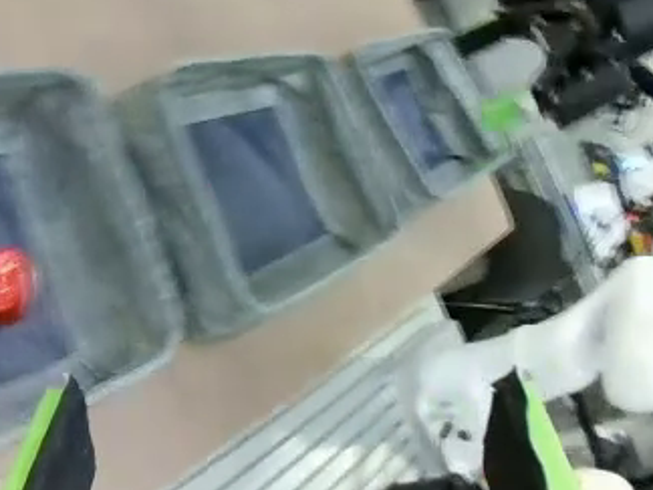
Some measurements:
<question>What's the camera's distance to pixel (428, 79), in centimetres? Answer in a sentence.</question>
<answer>Measured from the camera, pixel (428, 79) is 107.6 centimetres away.</answer>
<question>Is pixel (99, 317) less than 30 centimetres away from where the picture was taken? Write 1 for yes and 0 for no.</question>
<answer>0</answer>
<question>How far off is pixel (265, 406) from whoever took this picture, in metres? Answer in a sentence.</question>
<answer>The range from the camera to pixel (265, 406) is 0.655 metres.</answer>
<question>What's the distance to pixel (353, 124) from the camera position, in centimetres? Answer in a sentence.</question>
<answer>The z-distance from the camera to pixel (353, 124) is 79.0 centimetres.</answer>
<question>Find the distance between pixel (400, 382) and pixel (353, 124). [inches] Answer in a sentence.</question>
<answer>The 3D distance between pixel (400, 382) and pixel (353, 124) comes to 17.6 inches.</answer>
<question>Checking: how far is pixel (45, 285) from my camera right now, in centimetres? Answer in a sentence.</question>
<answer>The range from the camera to pixel (45, 285) is 50.7 centimetres.</answer>
